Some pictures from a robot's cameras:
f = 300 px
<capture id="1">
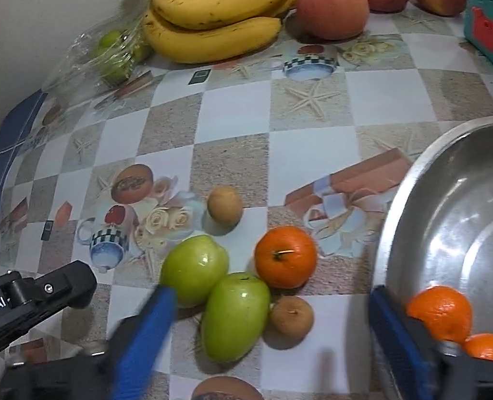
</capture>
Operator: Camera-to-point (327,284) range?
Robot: ~17.2 cm.
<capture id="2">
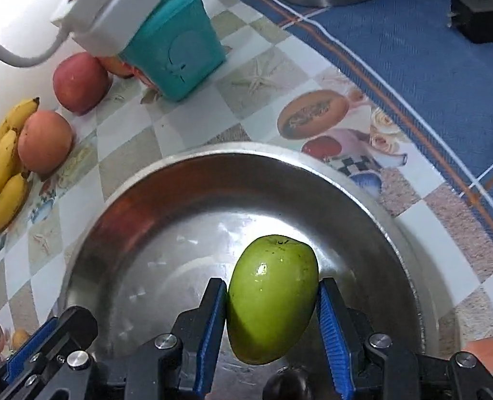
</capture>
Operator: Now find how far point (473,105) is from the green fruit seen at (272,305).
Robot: ~19.6 cm.
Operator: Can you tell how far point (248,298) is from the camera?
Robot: ~10.6 cm.
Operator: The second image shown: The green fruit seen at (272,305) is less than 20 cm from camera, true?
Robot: Yes.
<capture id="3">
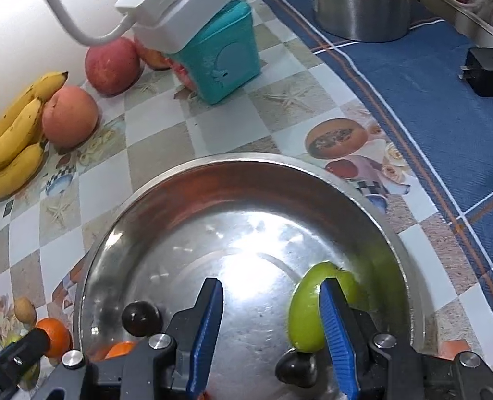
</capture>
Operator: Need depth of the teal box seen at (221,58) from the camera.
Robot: ~24.1 cm.
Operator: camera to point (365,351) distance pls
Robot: ~6.9 cm.
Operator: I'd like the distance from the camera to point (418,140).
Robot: ~21.5 cm.
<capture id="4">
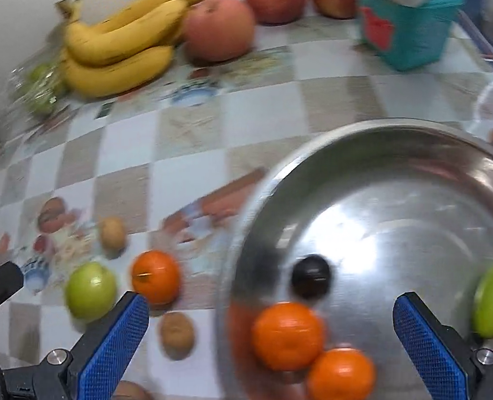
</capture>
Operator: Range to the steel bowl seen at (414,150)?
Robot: ~17.7 cm.
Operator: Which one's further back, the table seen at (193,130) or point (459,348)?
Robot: The table seen at (193,130).
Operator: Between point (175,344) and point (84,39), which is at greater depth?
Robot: Point (84,39).
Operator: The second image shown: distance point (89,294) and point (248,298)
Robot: ~14.7 cm.
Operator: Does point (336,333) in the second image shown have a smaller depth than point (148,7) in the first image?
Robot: Yes.
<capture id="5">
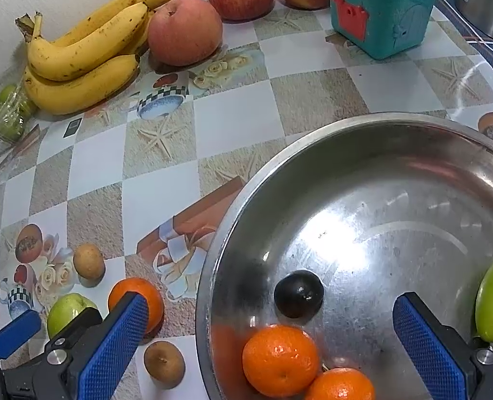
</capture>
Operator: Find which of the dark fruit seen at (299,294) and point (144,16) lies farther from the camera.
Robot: Point (144,16).
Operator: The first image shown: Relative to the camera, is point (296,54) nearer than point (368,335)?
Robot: No.
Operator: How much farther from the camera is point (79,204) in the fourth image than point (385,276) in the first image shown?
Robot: 12.4 cm.
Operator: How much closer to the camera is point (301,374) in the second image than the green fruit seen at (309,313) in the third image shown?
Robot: 2.4 cm.
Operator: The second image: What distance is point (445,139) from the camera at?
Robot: ~15.8 cm.
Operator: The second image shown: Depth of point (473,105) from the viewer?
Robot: ~15.8 cm.
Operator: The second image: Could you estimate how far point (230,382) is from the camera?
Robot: ~14.9 cm.
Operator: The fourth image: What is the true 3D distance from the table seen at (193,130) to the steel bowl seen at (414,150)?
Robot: ~17.9 cm.
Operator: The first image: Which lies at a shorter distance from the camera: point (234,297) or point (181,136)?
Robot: Point (234,297).
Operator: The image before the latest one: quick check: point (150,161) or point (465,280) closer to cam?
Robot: Point (465,280).
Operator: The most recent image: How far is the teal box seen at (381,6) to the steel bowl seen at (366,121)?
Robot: ~10.2 cm.
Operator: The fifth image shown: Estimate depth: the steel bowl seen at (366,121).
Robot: ~16.2 cm.
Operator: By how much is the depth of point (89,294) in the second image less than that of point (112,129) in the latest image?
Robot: 6.6 cm.
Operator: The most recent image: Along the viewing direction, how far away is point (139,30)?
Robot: ~25.6 cm.
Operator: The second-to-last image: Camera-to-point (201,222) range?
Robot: ~21.5 cm.
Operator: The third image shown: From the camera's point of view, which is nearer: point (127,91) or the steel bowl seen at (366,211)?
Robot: The steel bowl seen at (366,211).
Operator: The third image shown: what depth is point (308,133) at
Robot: ~24.1 cm.
